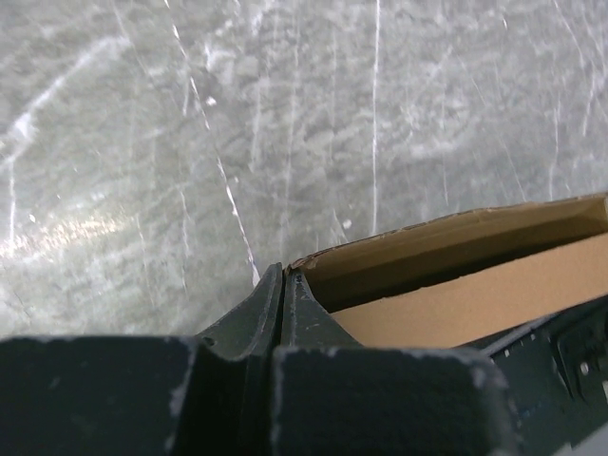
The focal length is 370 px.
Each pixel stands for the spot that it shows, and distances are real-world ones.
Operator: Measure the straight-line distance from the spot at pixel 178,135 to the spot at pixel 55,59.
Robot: 0.090 m
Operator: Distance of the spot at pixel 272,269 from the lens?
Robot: 0.137 m
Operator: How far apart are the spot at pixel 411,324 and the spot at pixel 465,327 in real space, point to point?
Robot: 0.027 m
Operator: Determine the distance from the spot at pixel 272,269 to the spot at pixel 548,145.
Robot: 0.395 m
